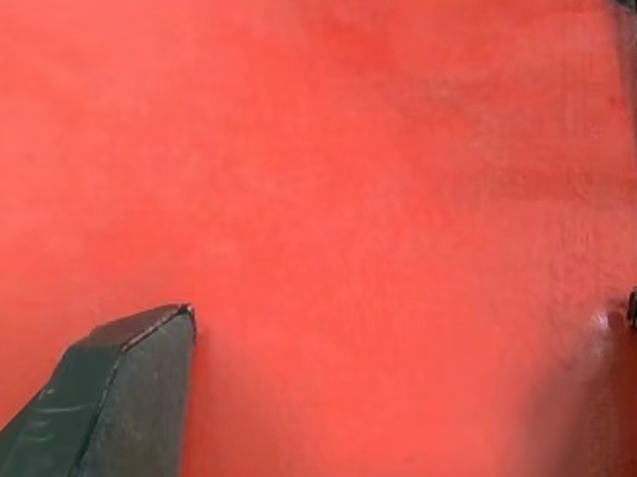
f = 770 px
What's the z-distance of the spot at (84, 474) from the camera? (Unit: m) 0.066 meters
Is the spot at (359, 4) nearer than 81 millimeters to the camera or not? No
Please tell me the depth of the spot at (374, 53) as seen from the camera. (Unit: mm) 133 millimeters
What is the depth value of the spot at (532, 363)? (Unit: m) 0.106 meters
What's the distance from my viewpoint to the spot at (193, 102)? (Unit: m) 0.130 meters
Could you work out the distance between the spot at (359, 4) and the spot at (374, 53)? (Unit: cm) 1.2 centimeters
